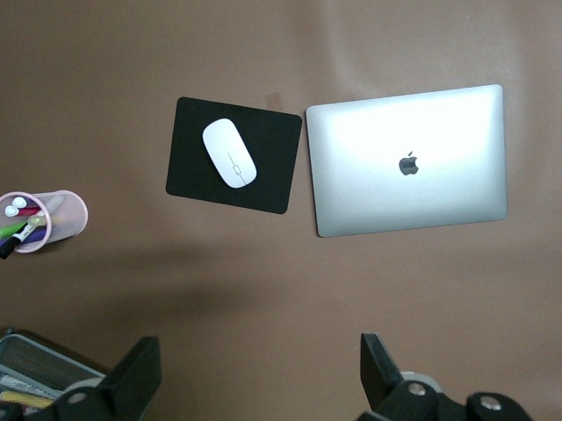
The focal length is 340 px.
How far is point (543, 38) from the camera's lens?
0.509 meters

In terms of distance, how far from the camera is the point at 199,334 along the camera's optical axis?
599mm

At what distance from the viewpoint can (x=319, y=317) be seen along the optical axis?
0.583 meters

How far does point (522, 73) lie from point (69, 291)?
2.729 feet

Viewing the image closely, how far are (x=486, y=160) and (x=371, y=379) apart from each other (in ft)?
1.682

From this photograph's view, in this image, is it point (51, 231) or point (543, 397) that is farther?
point (543, 397)

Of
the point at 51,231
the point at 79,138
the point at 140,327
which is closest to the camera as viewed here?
the point at 51,231

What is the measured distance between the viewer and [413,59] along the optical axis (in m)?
0.523

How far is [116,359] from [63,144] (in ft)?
1.283

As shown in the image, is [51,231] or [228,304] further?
[228,304]

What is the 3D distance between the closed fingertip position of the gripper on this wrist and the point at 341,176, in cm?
41.3

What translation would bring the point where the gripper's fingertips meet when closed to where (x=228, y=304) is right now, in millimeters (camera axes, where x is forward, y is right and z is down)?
(425, -85, 95)

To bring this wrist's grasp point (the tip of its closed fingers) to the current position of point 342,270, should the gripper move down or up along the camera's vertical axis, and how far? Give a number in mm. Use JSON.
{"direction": "down", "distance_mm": 32}

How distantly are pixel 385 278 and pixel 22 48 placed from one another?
708 mm

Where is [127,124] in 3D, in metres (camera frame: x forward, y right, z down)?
(0.560, -0.258, -0.148)

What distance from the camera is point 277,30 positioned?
52.9 cm

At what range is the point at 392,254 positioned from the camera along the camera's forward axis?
0.562 metres

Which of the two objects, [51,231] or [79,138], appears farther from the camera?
[79,138]

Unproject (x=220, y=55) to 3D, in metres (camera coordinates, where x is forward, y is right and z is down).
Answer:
(0.538, -0.100, -0.252)

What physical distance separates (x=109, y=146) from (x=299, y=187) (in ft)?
1.064

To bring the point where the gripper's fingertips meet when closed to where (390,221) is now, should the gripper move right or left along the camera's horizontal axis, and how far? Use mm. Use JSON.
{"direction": "right", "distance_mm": 183}

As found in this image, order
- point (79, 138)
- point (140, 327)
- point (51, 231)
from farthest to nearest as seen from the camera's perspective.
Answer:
point (140, 327)
point (79, 138)
point (51, 231)

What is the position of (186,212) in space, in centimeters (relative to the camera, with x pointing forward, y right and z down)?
(57.3, -16.4, -0.3)

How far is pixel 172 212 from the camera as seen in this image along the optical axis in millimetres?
574

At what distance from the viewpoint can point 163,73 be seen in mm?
546

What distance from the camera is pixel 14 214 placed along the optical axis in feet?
1.546

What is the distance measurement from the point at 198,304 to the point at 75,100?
400 mm
